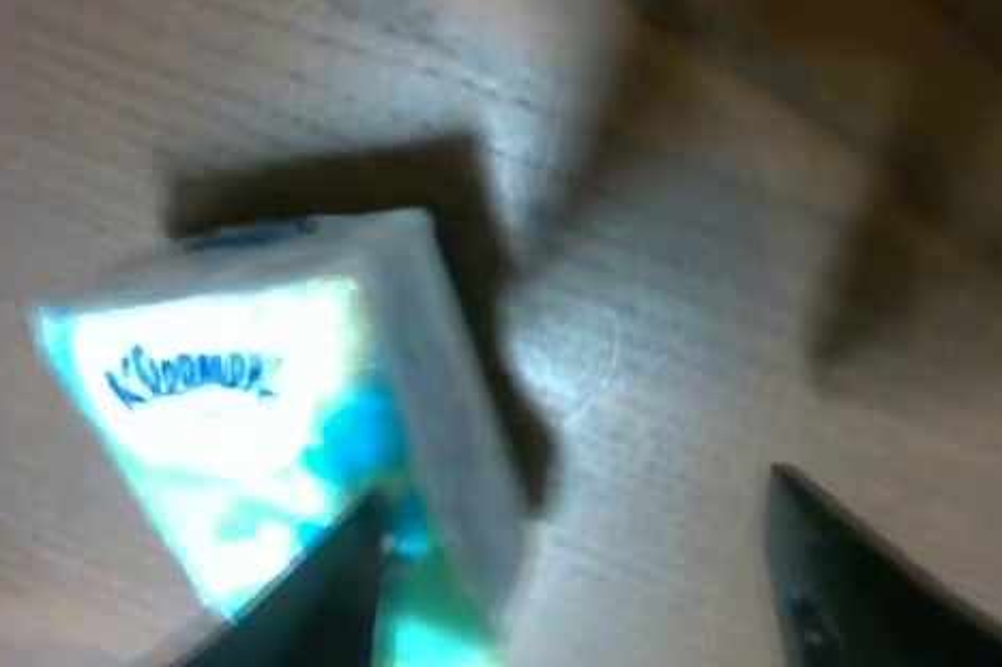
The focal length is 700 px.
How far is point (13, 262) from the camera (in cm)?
12.4
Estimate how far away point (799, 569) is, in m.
0.070
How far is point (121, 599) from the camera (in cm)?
17.6
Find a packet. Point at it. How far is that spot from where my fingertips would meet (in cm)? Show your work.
Where the fingertips would meet: pixel (556, 533), depth ≈ 9.5 cm
Packet: pixel (256, 354), depth ≈ 8.5 cm
Forward = object depth - fingertip depth = 8.5 - 9.5 = -1.0 cm
Right of the fingertips ≈ -3.7 cm
Down from the fingertips ≈ -2.5 cm
Total distance = sqrt(forward^2 + right^2 + down^2) = sqrt((-1.0)^2 + (-3.7)^2 + (-2.5)^2) = 4.6 cm
